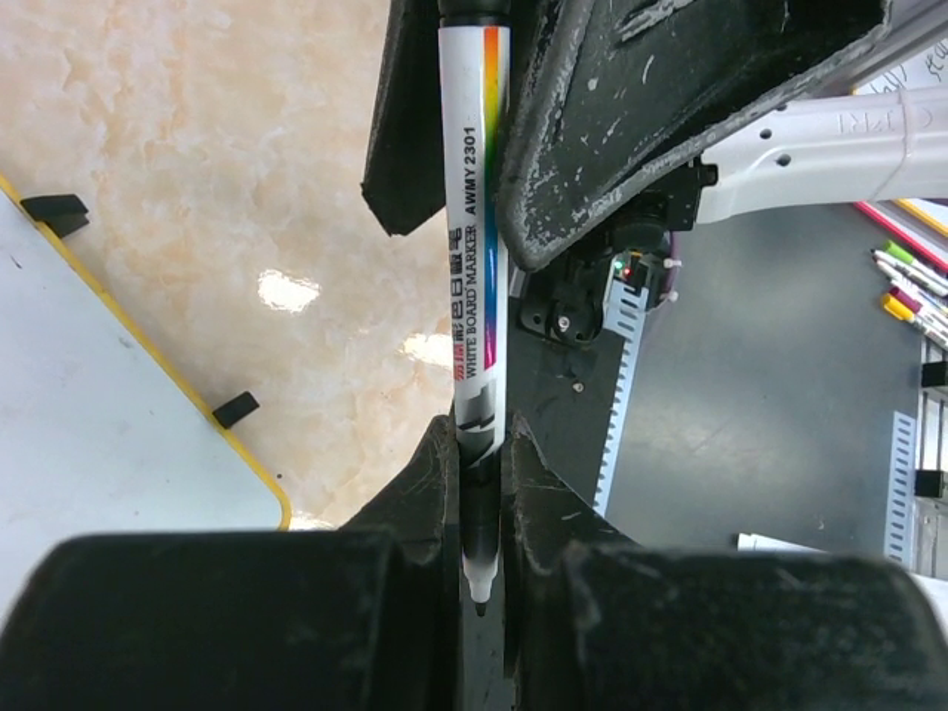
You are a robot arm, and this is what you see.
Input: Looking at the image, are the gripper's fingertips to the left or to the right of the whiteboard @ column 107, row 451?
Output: right
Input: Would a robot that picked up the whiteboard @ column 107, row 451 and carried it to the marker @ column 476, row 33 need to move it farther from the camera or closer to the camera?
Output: closer
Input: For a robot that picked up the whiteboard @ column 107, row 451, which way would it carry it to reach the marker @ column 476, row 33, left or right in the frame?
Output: right
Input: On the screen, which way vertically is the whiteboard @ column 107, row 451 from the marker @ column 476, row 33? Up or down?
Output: down
